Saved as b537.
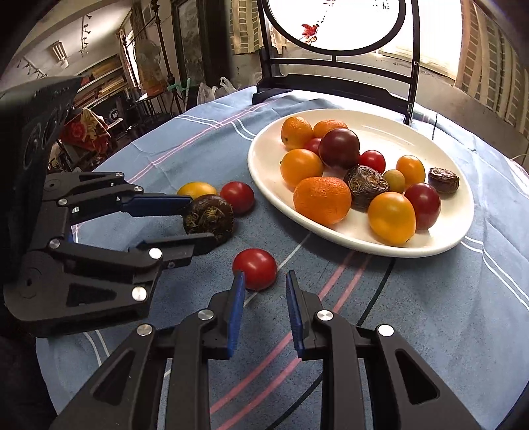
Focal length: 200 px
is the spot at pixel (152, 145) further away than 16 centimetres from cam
yes
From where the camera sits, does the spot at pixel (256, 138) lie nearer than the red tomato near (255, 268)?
no
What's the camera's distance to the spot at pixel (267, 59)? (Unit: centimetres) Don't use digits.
thirty-eight centimetres
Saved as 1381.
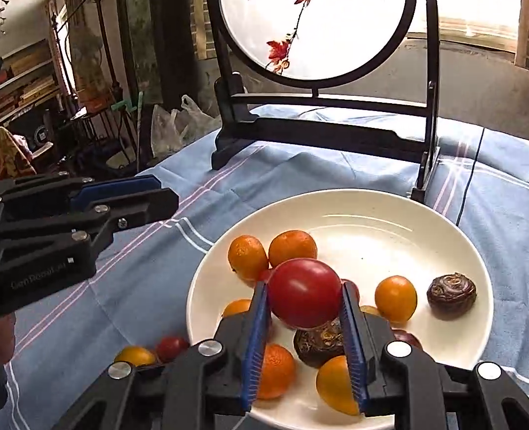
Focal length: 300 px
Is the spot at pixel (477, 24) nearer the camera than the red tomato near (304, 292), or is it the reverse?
the red tomato near (304, 292)
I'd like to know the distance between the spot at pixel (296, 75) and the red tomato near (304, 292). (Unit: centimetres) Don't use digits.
thirty-eight centimetres
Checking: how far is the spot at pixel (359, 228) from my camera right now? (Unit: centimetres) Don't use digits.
thirty-one centimetres
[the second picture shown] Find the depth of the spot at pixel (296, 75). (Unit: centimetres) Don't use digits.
forty-one centimetres
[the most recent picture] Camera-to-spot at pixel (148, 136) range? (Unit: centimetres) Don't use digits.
one hundred seventy-five centimetres
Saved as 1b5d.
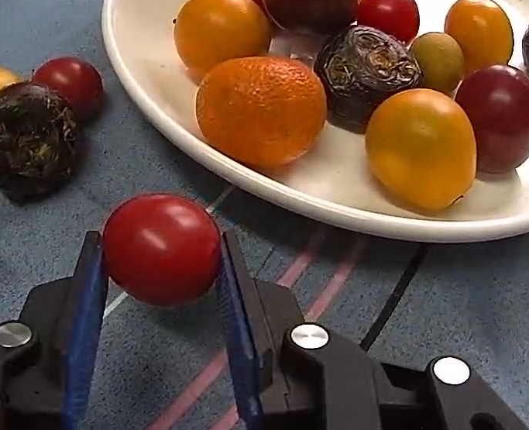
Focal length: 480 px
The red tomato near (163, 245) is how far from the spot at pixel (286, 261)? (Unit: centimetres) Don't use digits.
six centimetres
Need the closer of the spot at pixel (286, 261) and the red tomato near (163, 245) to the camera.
the red tomato near (163, 245)
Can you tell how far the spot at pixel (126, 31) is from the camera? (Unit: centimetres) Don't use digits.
eighteen centimetres
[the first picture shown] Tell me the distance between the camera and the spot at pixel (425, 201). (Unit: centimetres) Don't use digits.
thirteen centimetres
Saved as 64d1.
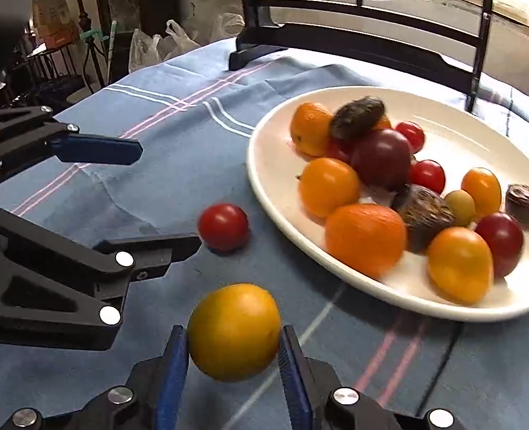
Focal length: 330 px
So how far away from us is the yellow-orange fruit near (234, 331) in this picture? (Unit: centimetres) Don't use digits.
eleven centimetres
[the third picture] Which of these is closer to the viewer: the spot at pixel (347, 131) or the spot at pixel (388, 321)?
the spot at pixel (388, 321)
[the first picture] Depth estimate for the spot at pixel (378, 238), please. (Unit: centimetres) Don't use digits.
fourteen centimetres
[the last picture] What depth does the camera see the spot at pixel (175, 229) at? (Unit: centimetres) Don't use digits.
twenty-one centimetres
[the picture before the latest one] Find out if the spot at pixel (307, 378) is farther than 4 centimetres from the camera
yes
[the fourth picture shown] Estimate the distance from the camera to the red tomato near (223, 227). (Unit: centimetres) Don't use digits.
nineteen centimetres
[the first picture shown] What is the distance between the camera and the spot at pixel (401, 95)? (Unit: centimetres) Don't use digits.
sixty-nine centimetres
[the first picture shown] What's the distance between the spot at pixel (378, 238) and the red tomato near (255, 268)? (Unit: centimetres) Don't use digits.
ten centimetres
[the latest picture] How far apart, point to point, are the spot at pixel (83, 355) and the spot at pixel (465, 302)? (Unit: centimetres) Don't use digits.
twenty-one centimetres
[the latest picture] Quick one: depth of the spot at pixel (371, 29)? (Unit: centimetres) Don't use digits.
ninety-eight centimetres
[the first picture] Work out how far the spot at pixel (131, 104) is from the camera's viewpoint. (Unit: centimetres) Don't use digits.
two hundred eighty-five centimetres
